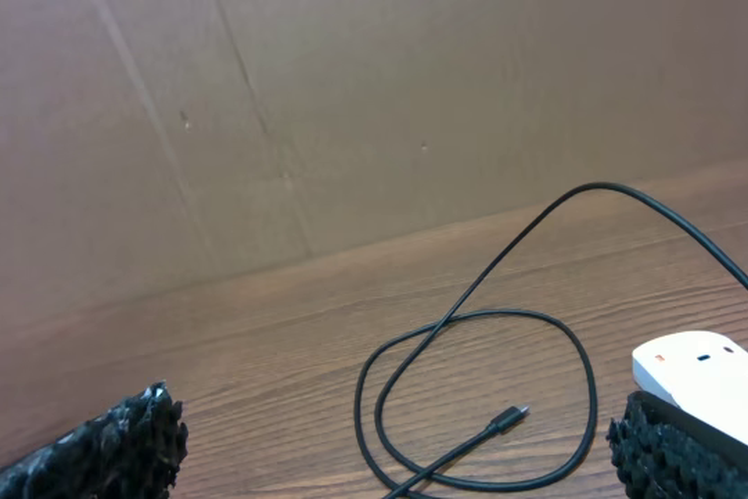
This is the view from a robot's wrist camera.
to reach the socket @ column 736, row 374 do the jaws go right? True or false?
=> True.
How far must you still advance to be level with the socket @ column 736, row 374? Use a full sentence.
=> Moving straight along its axis, the tool tip reaches the level of the socket @ column 736, row 374 after 11.9 cm.
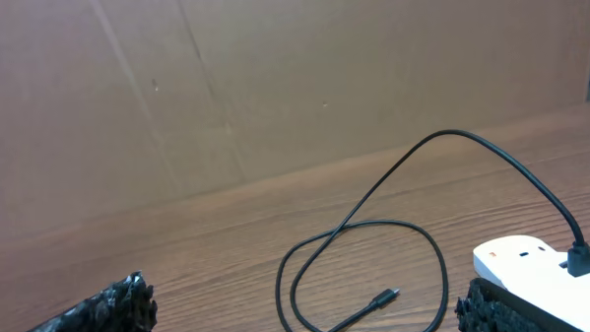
to reach the black plug @ column 578, row 258 do the jaws go right? True or false?
=> True.
How far must you still advance to be level with the black plug @ column 578, row 258? Use a full sentence.
=> Moving straight along its axis, the tool tip reaches the level of the black plug @ column 578, row 258 after 9.6 cm.
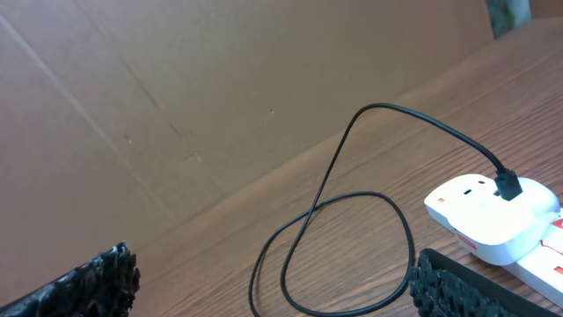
to reach the socket @ column 497, row 216 do the jaws go right? True or false?
=> True.
How far must you still advance to be level with the socket @ column 497, row 216? Use a full sentence.
=> Moving straight along its axis, the tool tip reaches the level of the socket @ column 497, row 216 after 10.6 cm.
